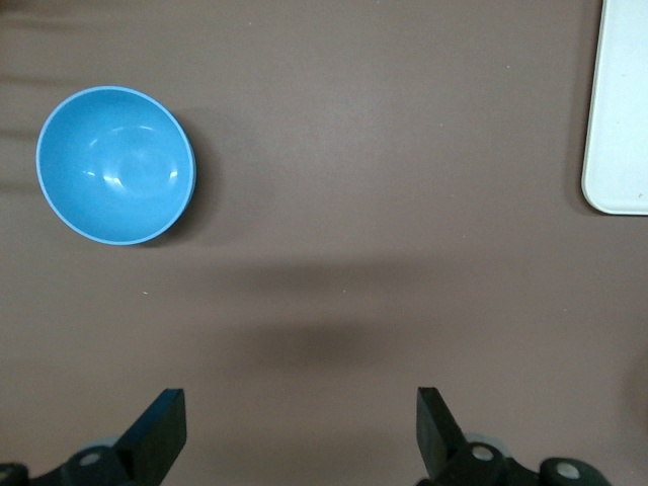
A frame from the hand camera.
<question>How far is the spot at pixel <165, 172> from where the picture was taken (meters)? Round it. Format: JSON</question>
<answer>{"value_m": 0.37}</answer>
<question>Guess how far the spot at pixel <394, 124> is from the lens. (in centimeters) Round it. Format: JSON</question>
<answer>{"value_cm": 38}</answer>
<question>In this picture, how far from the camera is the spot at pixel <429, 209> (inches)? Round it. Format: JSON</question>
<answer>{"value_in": 15}</answer>
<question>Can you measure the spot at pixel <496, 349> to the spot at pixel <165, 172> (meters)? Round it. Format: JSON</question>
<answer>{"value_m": 0.38}</answer>
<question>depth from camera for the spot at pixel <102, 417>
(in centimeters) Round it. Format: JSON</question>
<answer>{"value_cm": 42}</answer>
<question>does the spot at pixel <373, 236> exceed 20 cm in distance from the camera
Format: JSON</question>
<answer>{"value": true}</answer>
